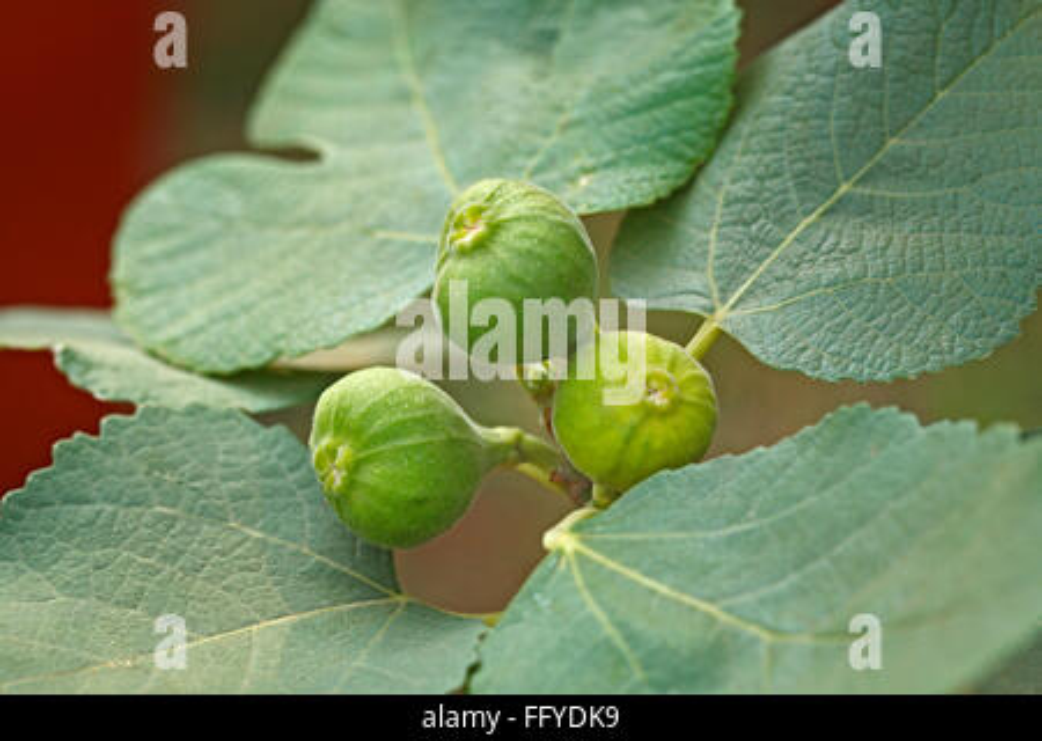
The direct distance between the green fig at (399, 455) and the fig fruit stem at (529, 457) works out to 0.040m.
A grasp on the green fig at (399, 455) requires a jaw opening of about 0.033m.
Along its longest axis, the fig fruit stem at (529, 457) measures 0.023m.
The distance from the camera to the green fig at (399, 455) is 0.352m.
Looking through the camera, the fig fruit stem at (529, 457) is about 0.383m away.
